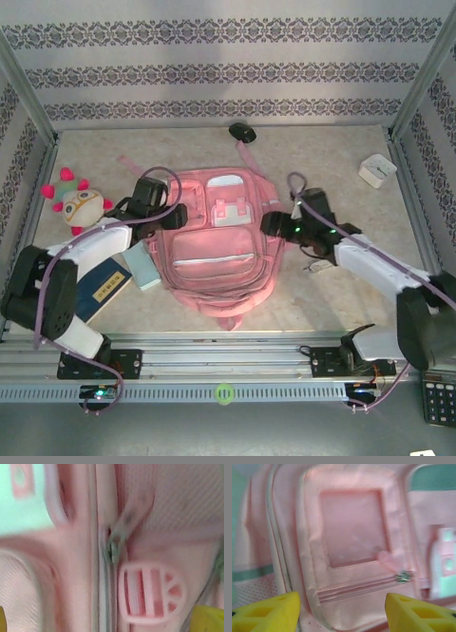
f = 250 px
In this image, the depth of point (38, 484) is roughly 15.4cm.
The depth of point (29, 573) is 15.3cm.
Between point (213, 471) and point (36, 581), the one that lies farther from the camera is point (36, 581).
Point (52, 488) appears at a camera distance of 14.8cm.
Measured point to point, point (213, 471) and point (16, 468) are 12.5cm apart.
The camera sees point (61, 484) at a depth of 15.1cm.
Looking through the camera, point (16, 468) is about 16.6cm away.
